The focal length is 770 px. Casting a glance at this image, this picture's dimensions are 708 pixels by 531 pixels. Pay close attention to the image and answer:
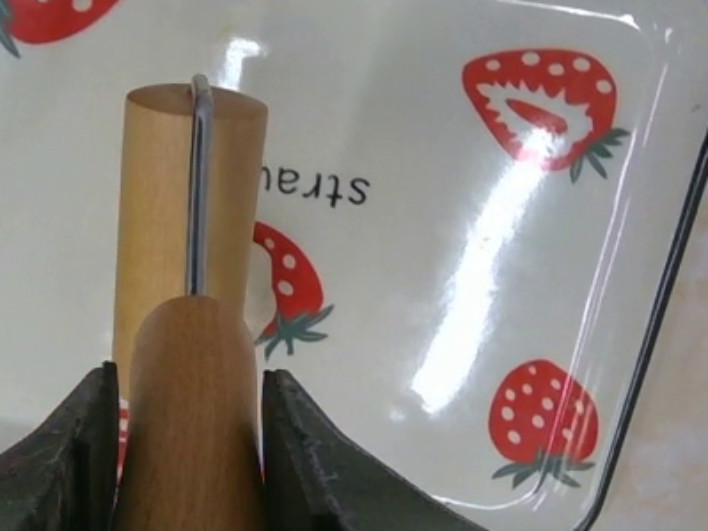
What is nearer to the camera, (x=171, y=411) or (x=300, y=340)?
(x=171, y=411)

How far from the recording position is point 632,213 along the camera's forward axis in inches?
13.28

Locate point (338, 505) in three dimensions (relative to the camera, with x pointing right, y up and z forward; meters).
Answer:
(-0.002, -0.026, 0.084)

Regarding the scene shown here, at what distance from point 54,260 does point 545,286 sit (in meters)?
0.220

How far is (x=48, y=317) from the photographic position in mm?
349

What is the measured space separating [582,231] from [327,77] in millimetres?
124

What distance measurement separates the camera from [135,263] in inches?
8.17

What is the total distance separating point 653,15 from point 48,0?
24.1 cm

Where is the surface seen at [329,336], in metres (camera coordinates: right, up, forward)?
(-0.013, -0.032, 0.353)

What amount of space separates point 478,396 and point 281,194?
128mm

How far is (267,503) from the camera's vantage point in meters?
0.111

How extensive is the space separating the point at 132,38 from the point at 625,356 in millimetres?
252

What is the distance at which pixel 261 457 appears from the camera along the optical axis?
0.128m

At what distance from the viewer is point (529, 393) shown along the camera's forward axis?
0.361 metres

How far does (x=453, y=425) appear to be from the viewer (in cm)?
36.6

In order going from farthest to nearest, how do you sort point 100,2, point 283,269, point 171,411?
point 283,269, point 100,2, point 171,411

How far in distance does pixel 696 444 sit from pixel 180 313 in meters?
0.296

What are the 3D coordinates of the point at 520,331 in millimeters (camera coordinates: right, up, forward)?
(70, -29, 352)

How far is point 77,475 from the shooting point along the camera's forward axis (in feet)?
0.298

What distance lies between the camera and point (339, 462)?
97 millimetres

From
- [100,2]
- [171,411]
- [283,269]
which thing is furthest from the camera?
[283,269]

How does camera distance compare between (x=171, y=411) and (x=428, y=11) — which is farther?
(x=428, y=11)
